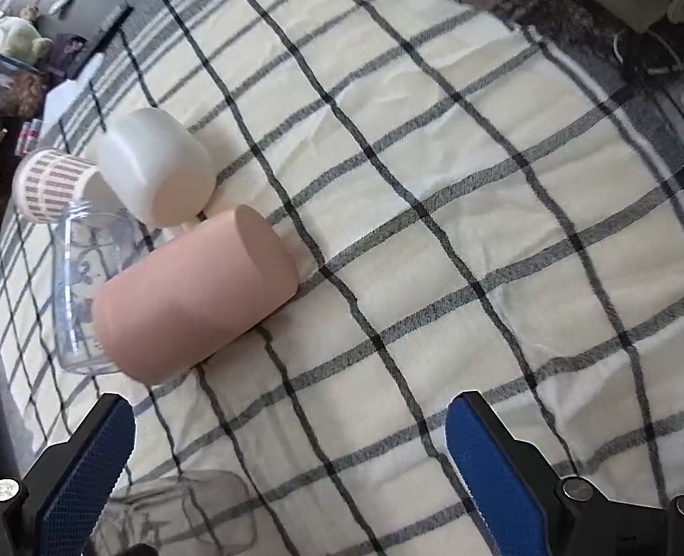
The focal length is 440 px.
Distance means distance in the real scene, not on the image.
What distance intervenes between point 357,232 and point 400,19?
0.474 feet

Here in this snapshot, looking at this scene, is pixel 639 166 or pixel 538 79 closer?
pixel 639 166

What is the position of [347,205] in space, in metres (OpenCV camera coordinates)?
(0.003, -0.041, 0.250)

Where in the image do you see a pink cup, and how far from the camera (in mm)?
(193, 291), 215 mm

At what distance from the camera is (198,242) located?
21.8 cm

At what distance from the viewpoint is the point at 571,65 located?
8.00 inches

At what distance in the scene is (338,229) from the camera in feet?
0.820

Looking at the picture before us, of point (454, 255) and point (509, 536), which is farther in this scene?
point (454, 255)

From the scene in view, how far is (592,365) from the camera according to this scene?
7.29 inches

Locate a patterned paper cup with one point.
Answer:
(54, 184)

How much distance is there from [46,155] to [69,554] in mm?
366

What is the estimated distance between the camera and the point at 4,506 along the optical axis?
0.178 ft

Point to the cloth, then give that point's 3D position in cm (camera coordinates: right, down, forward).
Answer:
[463,186], at (6.4, -4.7, 22.2)

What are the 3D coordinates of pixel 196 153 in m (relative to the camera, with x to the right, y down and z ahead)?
(-0.089, -0.078, 0.259)

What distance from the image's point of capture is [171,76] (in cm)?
33.2

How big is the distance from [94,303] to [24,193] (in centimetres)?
17.3

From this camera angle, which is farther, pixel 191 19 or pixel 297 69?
pixel 191 19

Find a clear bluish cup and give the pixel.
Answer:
[83,280]

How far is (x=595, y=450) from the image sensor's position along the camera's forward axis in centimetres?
17.6

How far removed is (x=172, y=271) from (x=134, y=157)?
3.62 inches

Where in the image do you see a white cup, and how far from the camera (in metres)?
(158, 173), 0.248 metres

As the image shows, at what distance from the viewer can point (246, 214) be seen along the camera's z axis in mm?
231
